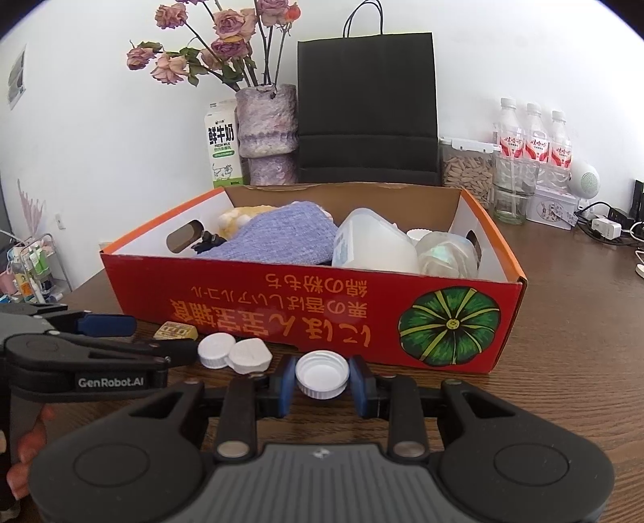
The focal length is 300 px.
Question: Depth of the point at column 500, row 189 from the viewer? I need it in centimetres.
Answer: about 42.0cm

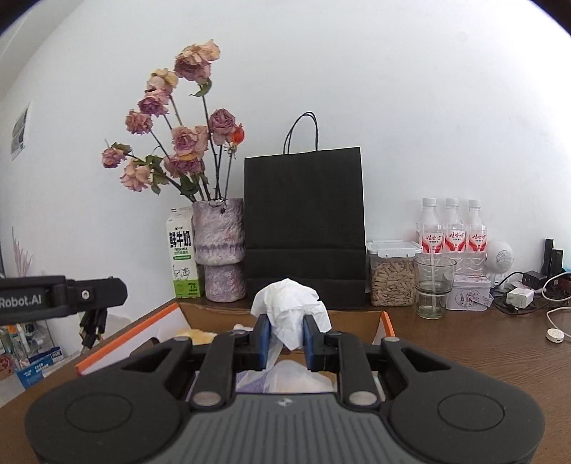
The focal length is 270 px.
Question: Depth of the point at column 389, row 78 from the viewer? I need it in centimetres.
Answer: about 51.0cm

